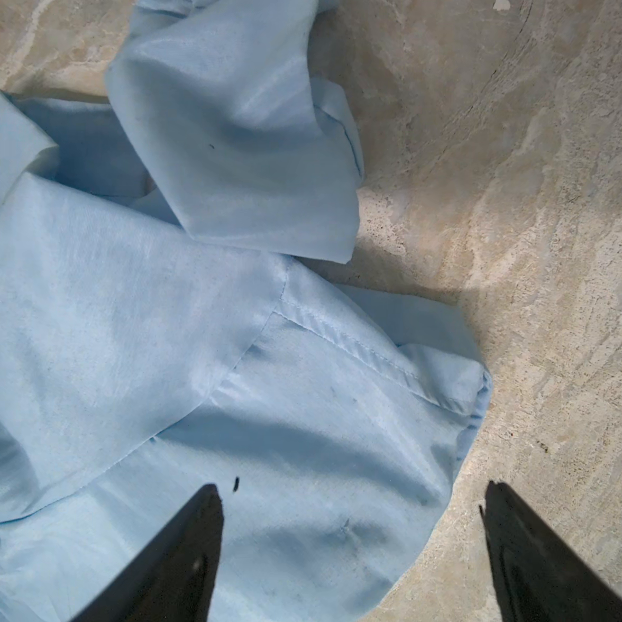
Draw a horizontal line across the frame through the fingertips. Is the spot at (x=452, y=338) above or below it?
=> Above.
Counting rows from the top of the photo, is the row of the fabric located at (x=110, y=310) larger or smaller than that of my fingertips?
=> Smaller.
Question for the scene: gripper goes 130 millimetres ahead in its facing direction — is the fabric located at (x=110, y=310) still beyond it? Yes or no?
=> No.
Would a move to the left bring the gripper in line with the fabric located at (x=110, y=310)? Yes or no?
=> Yes.
